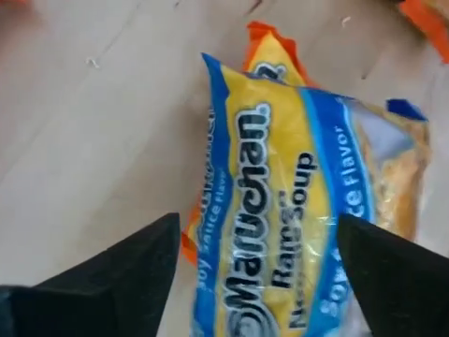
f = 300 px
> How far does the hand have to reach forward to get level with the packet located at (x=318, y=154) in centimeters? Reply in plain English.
1.4 centimetres from the fingertips.
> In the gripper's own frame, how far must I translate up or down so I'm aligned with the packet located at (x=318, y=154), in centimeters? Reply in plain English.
It's 2.2 centimetres up in the gripper's frame.
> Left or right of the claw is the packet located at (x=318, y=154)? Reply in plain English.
Right, that's it.
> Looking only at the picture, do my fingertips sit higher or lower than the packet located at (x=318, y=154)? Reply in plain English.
The fingertips are lower in the picture.
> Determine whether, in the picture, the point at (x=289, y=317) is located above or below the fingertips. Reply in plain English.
In the picture, the point at (x=289, y=317) is below the fingertips.
